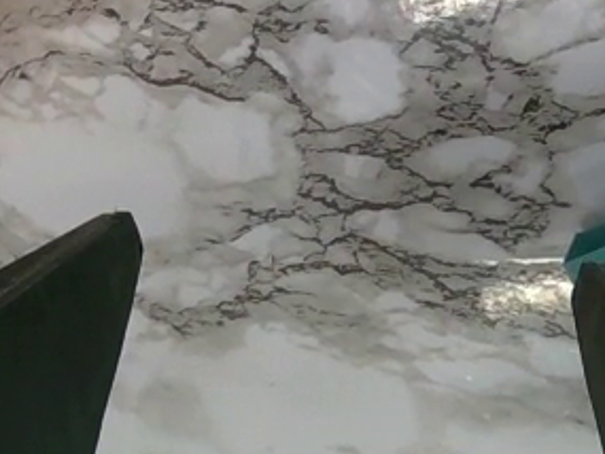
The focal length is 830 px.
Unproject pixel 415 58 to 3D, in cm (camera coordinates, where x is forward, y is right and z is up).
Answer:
(19.2, 2.7, 4.0)

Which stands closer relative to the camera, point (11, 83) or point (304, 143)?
point (304, 143)

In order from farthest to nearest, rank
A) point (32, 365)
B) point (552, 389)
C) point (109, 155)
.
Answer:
point (109, 155)
point (552, 389)
point (32, 365)

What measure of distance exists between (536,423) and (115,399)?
13.9 centimetres

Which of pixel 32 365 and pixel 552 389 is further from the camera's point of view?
pixel 552 389

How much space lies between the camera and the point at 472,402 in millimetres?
215

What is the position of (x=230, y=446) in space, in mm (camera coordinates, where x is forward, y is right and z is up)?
(261, -22, -67)

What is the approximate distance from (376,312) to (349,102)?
0.184 feet

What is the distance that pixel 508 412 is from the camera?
8.29 inches

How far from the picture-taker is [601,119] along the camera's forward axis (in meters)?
0.176

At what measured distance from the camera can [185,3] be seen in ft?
0.715

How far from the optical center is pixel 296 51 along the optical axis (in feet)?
0.678

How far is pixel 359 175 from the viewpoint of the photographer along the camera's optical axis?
209 mm

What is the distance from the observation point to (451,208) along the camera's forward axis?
200mm

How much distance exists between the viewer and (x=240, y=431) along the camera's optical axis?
0.257 meters

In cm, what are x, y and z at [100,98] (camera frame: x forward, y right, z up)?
(24.2, -5.7, 3.7)

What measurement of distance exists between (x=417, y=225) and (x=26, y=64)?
12.8cm

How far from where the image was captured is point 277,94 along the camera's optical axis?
21.3 centimetres

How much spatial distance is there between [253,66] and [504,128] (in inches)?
2.65

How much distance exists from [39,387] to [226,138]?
0.383 ft

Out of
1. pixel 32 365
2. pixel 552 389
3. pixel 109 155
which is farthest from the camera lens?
pixel 109 155

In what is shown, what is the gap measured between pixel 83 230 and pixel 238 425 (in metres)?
0.122
